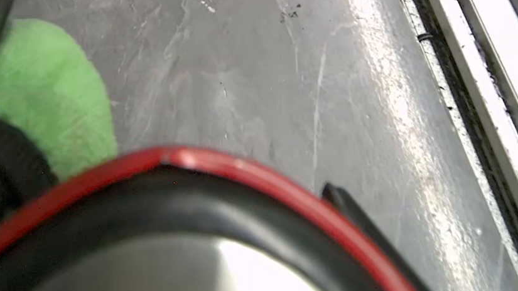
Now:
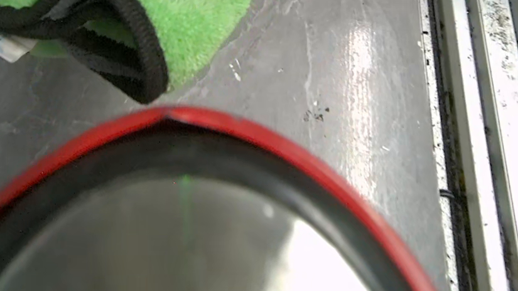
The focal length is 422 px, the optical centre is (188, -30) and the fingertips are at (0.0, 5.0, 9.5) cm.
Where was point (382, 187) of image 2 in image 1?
[365, 53]
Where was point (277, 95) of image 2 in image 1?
[251, 11]
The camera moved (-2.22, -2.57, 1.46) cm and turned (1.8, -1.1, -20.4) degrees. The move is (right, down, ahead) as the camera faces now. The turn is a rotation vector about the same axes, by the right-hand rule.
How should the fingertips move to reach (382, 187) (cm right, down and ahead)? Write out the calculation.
Match in image 1: (365, 53)
Lens distortion: small, but non-square pixels can throw off triangulation
Estimated depth ≈ 24.6 cm
Right of the camera ≈ 11.4 cm
Down from the camera ≈ 11.9 cm
Offset = (right, down, depth) - fingertips = (11.4, 11.9, 24.6) - (0.0, 5.0, 9.5) = (11.4, 6.9, 15.1) cm
Would the fingertips close on that exact spot? no
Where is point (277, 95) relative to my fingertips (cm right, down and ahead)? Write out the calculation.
Match in image 1: (251, 11)
Lens distortion: small, but non-square pixels can throw off triangulation
Estimated depth ≈ 26.9 cm
Right of the camera ≈ 5.7 cm
Down from the camera ≈ 7.5 cm
Offset = (right, down, depth) - fingertips = (5.7, 7.5, 26.9) - (0.0, 5.0, 9.5) = (5.7, 2.5, 17.4) cm
Would the fingertips close on that exact spot? no
